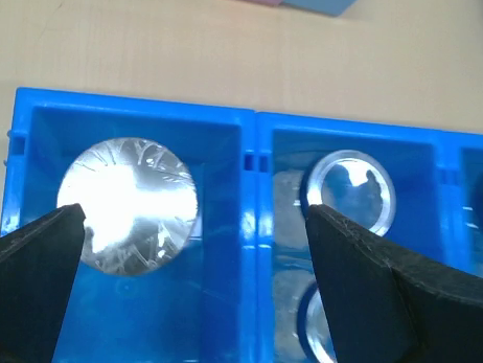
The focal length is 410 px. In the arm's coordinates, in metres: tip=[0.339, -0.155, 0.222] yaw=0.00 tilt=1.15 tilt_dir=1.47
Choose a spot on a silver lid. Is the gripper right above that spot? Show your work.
Silver lid: pixel (135, 190)
Going straight down, the gripper lands at: (174, 228)
Gap right in the picture ≈ -0.019 m
Gap up in the picture ≈ 0.017 m
Picture right, in the arm's axes = (cos(yaw), sin(yaw)) = (cos(0.00), sin(0.00)) = (1.000, 0.000)
Picture up, in the arm's axes = (-sin(yaw), cos(yaw)) = (0.000, 1.000)
Move = gap right * picture right + gap up * picture up = -0.019 * (1.000, 0.000) + 0.017 * (0.000, 1.000) = (-0.019, 0.017) m
New position = tip + move = (0.339, -0.155) + (-0.019, 0.017) = (0.320, -0.138) m
Distance to move = sqrt((-0.019)^2 + 0.017^2) = 0.025 m
Lined up (within 0.02 m)? 0.025 >= 0.02, so no
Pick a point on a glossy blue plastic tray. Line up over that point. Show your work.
Glossy blue plastic tray: pixel (174, 339)
Going straight down, the gripper lands at: (174, 228)
Gap right in the picture ≈ 0.023 m
Gap up in the picture ≈ -0.074 m
Picture right, in the arm's axes = (cos(yaw), sin(yaw)) = (cos(0.00), sin(0.00)) = (1.000, 0.000)
Picture up, in the arm's axes = (-sin(yaw), cos(yaw)) = (0.000, 1.000)
Move = gap right * picture right + gap up * picture up = 0.023 * (1.000, 0.000) + (-0.074) * (0.000, 1.000) = (0.023, -0.074) m
New position = tip + move = (0.339, -0.155) + (0.023, -0.074) = (0.362, -0.229) m
Distance to move = sqrt(0.023^2 + (-0.074)^2) = 0.077 m
Lined up already (within 0.02 m)? 0.077 >= 0.02, so no
